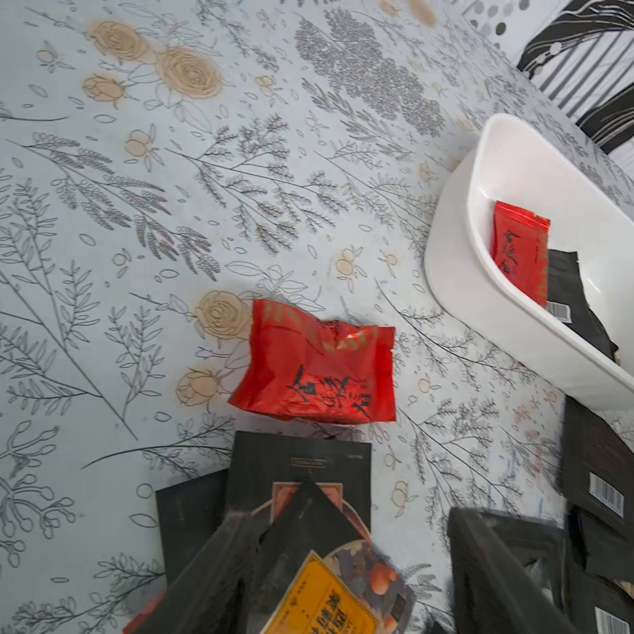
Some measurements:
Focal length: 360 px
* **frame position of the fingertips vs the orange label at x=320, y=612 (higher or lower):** Higher
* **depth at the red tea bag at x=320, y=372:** 0.188 meters
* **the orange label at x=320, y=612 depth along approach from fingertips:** 0.026 meters
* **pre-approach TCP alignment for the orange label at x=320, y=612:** Left by 0.011 meters and down by 0.092 meters
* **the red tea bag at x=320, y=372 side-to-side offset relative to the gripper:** Left by 0.013 meters
